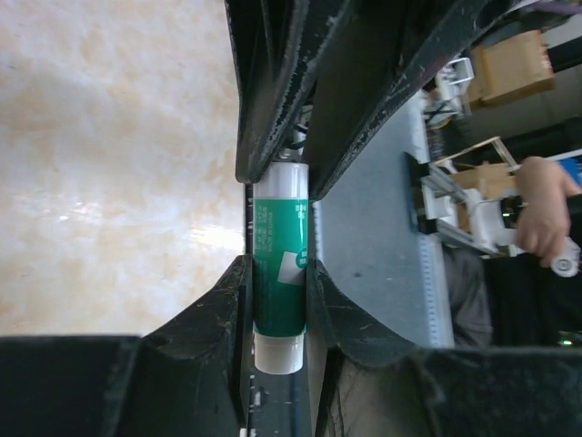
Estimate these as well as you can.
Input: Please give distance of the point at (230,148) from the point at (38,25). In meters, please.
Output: About 0.193 m.
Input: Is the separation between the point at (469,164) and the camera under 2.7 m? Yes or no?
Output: No.
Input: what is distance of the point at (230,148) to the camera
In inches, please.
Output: About 16.3 in.
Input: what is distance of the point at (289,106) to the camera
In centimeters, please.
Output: About 11.4 cm.
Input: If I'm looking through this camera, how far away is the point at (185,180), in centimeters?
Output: About 35.7 cm.
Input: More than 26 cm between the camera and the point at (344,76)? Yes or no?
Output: No.
